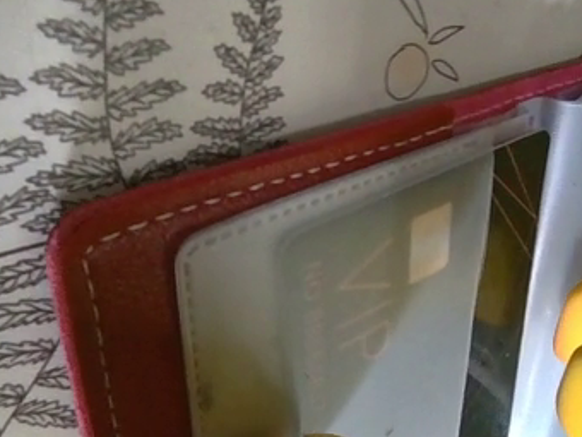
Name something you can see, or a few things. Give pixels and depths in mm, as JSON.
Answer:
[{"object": "small red folding card holder", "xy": [117, 345], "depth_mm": 71}, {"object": "pale pinkish-grey flat card", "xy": [391, 311], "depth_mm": 98}]

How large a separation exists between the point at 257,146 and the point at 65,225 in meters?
0.025

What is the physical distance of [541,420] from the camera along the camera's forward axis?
0.144m

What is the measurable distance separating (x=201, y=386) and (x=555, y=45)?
8.2cm

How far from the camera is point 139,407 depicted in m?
0.075

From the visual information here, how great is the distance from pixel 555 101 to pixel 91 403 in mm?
82

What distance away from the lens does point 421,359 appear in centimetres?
10.8

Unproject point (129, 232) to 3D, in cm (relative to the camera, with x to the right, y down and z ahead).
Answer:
(-1.6, 0.1, 6.8)

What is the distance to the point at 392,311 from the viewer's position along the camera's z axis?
3.87 inches

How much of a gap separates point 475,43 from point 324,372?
0.173ft

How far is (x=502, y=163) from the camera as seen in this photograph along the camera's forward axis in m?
0.104

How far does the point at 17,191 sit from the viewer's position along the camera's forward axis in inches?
2.48

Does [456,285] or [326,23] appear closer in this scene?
[326,23]

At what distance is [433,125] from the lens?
9.2cm

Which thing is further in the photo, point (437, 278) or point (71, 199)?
point (437, 278)

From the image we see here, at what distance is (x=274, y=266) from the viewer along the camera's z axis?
0.080m

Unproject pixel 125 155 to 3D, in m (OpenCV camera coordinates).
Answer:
(-0.017, -0.007, 0.069)
